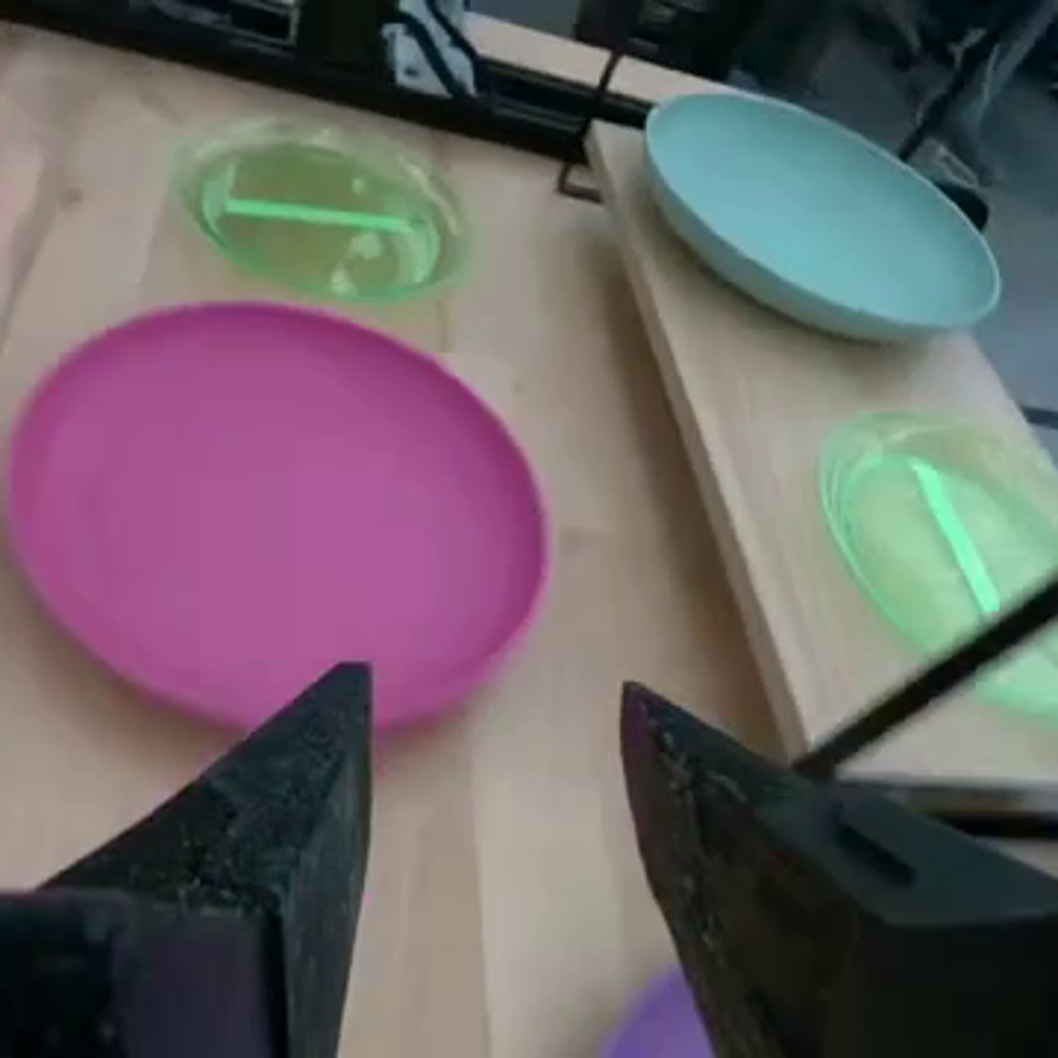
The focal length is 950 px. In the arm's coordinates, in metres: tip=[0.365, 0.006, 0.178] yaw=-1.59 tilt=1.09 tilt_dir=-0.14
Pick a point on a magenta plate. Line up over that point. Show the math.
Magenta plate: at (277, 504)
Where the gripper would land: below the picture
Error right in the picture ~ -0.014 m
Error up in the picture ~ 0.185 m
Picture right, in the arm's axes = (cos(yaw), sin(yaw)) = (cos(-1.59), sin(-1.59)) = (-0.019, -1.000)
Picture up, in the arm's axes = (-sin(yaw), cos(yaw)) = (1.000, -0.019)
Move = error right * picture right + error up * picture up = -0.014 * (-0.019, -1.000) + 0.185 * (1.000, -0.019) = (0.185, 0.010) m
Goal = tip + move = (0.365, 0.006) + (0.185, 0.010) = (0.550, 0.016) m
Distance to move = sqrt(0.185**2 + 0.010**2) = 0.185 m
Lined up before the move (within 0.02 m)? 0.185 >= 0.02, so no
